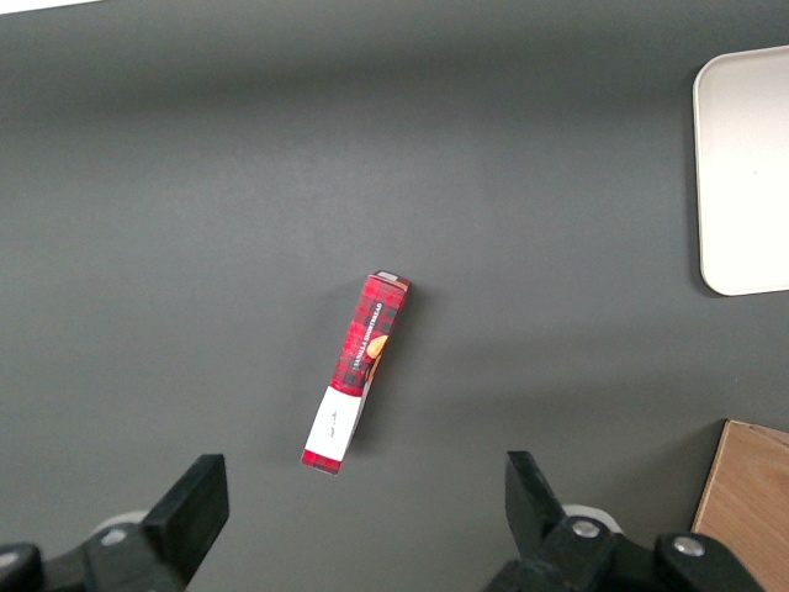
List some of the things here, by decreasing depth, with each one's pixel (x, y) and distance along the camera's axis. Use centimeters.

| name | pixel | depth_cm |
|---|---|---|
| white plastic tray | [741, 100] | 52.1 |
| red plaid box | [384, 294] | 48.0 |

